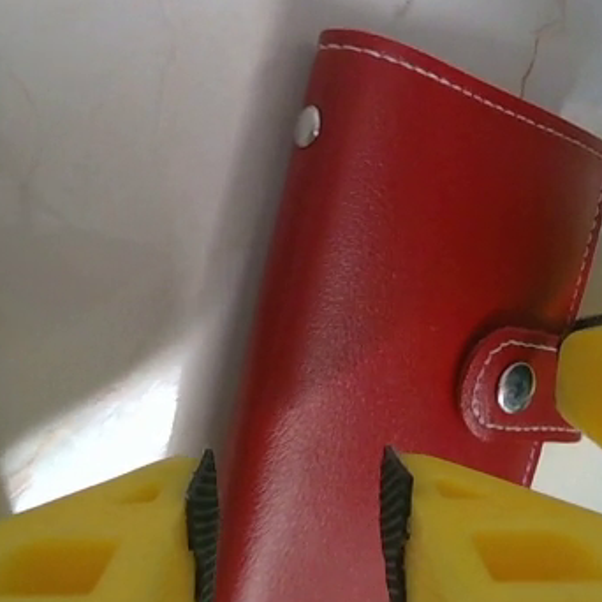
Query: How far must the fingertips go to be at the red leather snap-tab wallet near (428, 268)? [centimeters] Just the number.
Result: 4.5
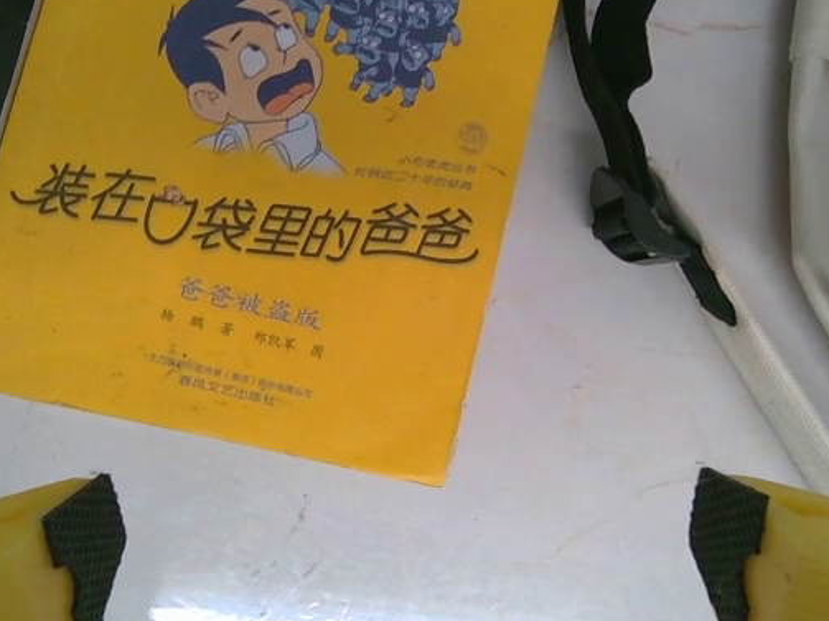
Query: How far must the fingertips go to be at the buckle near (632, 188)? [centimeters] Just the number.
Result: 13.5
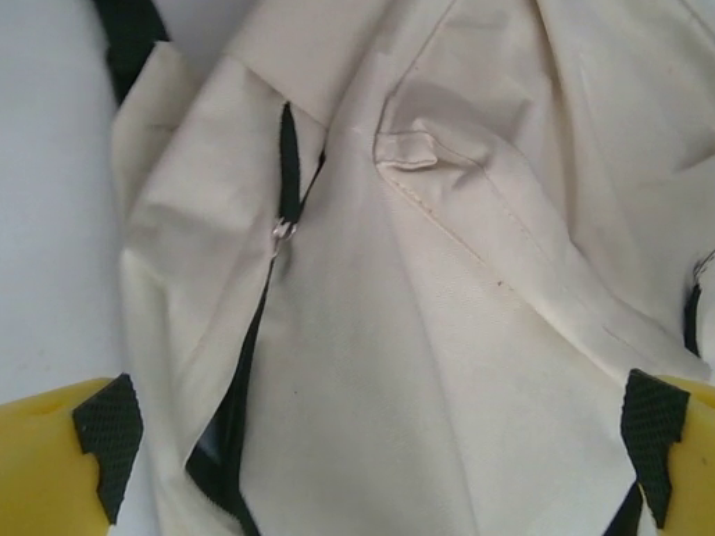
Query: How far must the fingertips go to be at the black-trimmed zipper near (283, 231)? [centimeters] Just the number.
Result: 12.1
